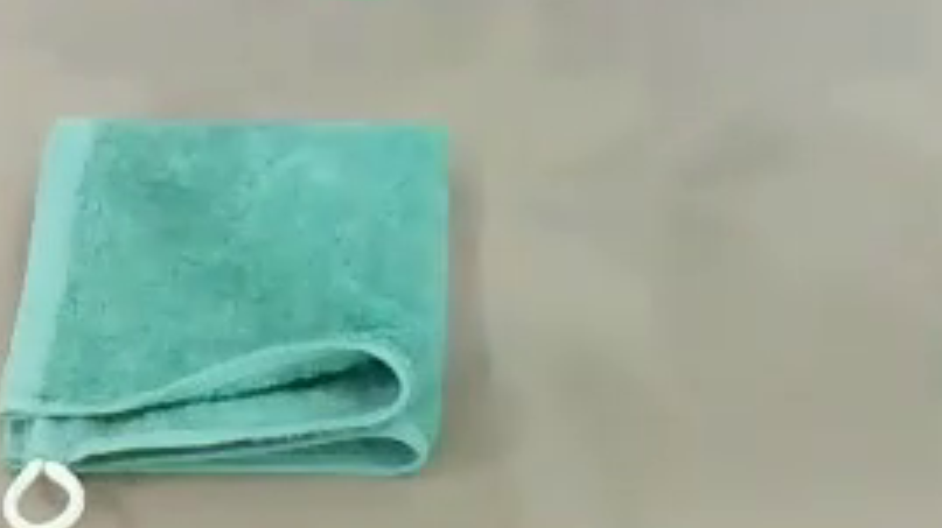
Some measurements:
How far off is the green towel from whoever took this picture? Depth: 530 mm.
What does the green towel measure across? Just about 176 mm.
